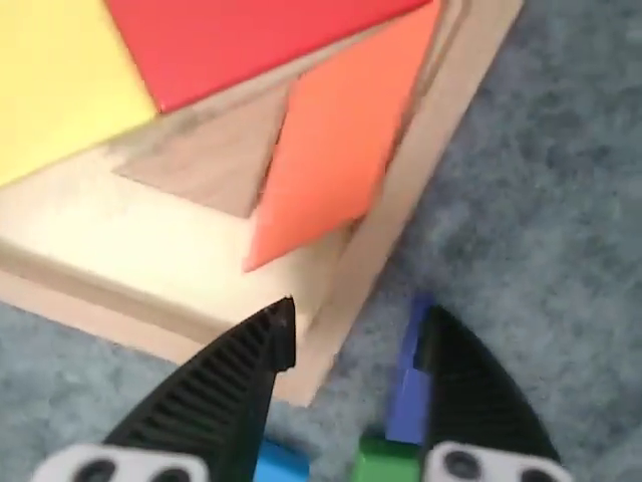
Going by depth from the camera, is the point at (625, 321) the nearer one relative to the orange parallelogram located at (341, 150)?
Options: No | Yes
No
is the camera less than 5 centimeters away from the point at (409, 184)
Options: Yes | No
No
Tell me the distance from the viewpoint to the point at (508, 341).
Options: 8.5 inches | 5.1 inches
5.1 inches
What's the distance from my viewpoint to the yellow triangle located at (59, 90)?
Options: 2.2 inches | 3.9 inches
3.9 inches
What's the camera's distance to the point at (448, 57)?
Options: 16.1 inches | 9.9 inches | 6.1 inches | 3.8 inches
3.8 inches
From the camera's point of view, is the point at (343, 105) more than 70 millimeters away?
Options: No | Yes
Yes
